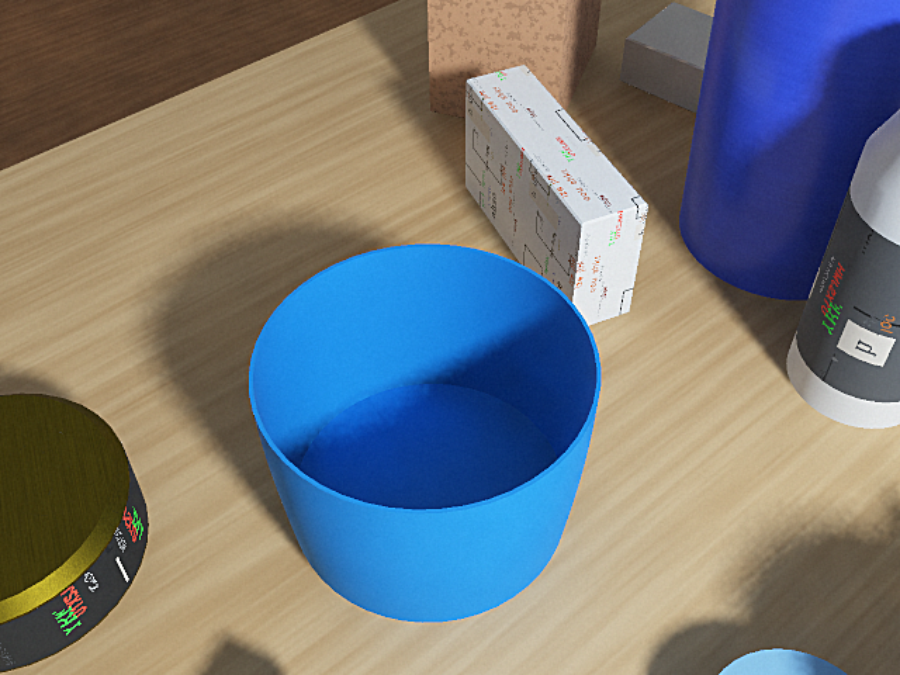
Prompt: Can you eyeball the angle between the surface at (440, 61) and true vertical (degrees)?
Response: Roughly 0°

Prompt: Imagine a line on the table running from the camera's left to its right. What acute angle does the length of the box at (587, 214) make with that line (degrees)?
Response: Roughly 66°

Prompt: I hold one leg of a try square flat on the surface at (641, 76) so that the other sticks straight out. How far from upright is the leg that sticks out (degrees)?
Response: Roughly 90°

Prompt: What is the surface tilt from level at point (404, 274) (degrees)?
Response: Roughly 88°

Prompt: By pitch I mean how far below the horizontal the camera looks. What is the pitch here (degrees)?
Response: Roughly 48°

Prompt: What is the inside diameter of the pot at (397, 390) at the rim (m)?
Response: Roughly 0.099 m

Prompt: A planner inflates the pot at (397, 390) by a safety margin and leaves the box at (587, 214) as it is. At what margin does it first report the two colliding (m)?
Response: Roughly 0.041 m

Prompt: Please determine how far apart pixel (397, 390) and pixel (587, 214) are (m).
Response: Roughly 0.093 m

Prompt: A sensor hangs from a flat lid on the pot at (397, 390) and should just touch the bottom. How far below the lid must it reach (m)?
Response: Roughly 0.065 m

